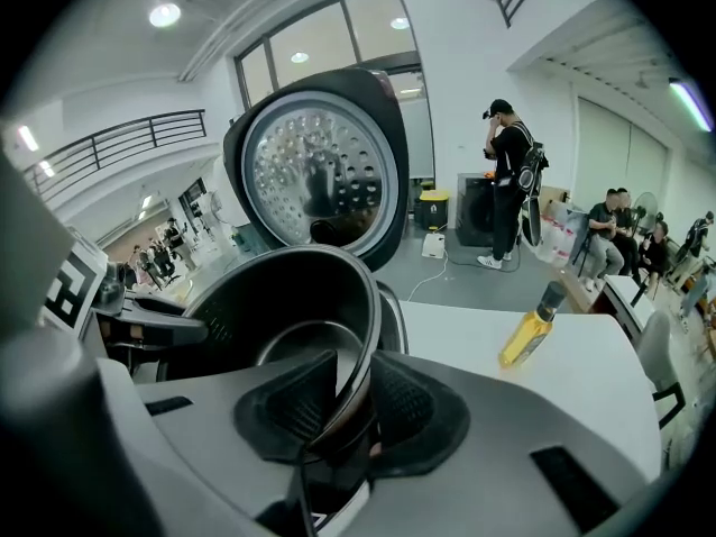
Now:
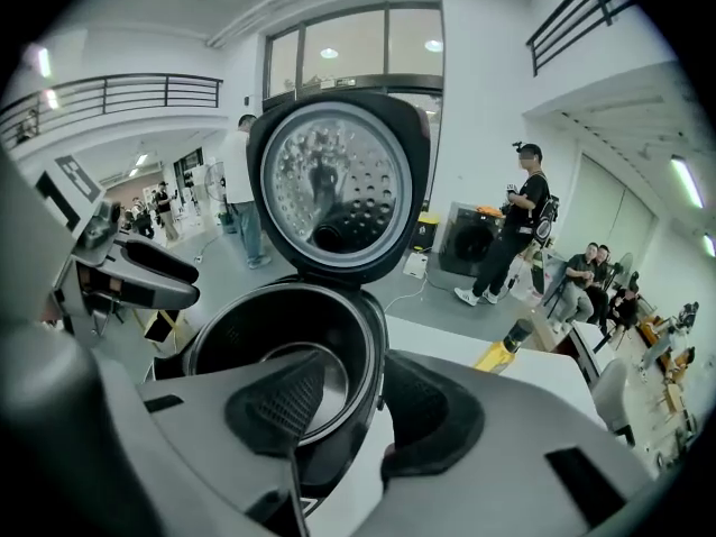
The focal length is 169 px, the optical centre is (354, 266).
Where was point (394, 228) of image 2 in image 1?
[387, 206]
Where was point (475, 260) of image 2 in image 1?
[491, 228]
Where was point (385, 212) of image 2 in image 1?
[373, 191]
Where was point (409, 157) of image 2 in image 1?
[381, 127]
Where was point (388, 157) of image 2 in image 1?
[361, 132]
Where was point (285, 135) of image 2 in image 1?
[256, 140]
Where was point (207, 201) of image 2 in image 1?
[218, 226]
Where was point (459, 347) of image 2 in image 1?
[489, 324]
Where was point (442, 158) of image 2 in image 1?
[438, 132]
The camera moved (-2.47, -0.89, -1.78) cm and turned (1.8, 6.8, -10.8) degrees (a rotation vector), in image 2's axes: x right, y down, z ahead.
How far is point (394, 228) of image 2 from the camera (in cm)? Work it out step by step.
Match in image 1: (387, 206)
Lens distortion: small
Without the rotation = (387, 206) rotated by (-1.8, -6.8, 10.8) degrees = (376, 218)
Shift in x = 376 - 394 = -18 px
Pixels from centre = 376 - 354 = 22 px
Depth = (focal length * move right - pixels from centre * move ahead) / shift = (169 * (-2.47) - 22 * (-1.78)) / (-18) = (-417.43 - (-39.16)) / (-18) = -378.27 / (-18) = 21.0 cm
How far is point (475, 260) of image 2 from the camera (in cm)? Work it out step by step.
Match in image 1: (491, 228)
Lens distortion: too large to triangulate
Depth by eye ~ 189.2 cm
